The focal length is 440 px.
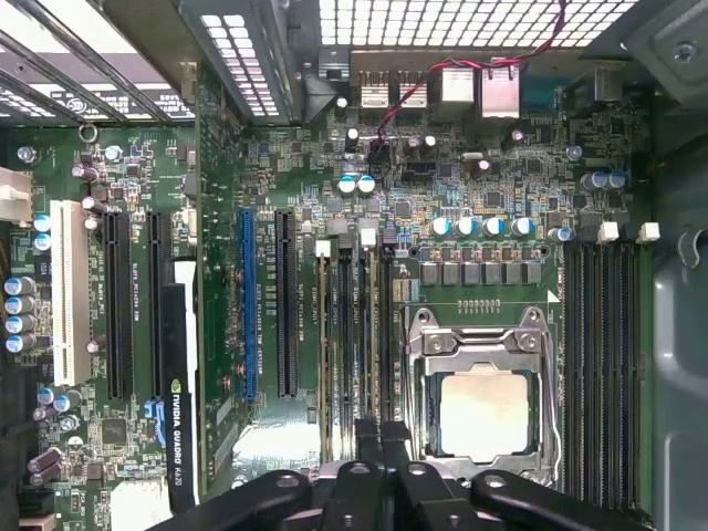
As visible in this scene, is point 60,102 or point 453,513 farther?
point 60,102

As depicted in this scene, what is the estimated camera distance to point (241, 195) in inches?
8.20

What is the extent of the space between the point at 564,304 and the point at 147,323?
0.21 meters

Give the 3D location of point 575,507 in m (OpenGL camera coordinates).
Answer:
(0.049, -0.052, -0.095)

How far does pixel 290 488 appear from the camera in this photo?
0.333 ft

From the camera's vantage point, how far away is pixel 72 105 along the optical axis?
19.0 centimetres

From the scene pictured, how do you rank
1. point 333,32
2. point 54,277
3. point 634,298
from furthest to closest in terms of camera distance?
point 634,298 > point 54,277 > point 333,32

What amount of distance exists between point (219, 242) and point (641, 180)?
21.0 cm

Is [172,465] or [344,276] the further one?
[344,276]

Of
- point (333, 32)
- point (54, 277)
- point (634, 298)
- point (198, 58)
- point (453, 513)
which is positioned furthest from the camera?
point (634, 298)

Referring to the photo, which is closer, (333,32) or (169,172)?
(333,32)

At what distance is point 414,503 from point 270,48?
13.7cm

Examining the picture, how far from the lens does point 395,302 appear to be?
0.718 feet

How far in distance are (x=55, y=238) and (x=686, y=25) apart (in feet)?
0.87

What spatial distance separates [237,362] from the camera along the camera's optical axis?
0.19 metres

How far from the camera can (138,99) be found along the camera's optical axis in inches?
7.23

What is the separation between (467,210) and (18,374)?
228 mm

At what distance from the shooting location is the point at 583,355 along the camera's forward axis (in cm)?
22.2

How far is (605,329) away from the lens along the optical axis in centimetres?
22.2

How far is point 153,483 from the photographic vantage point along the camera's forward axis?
0.21 meters

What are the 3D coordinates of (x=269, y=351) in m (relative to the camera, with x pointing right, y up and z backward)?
(-0.041, -0.039, -0.218)

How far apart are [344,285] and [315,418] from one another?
0.07 meters

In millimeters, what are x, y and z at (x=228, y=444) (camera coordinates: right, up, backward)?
(-50, -69, -175)
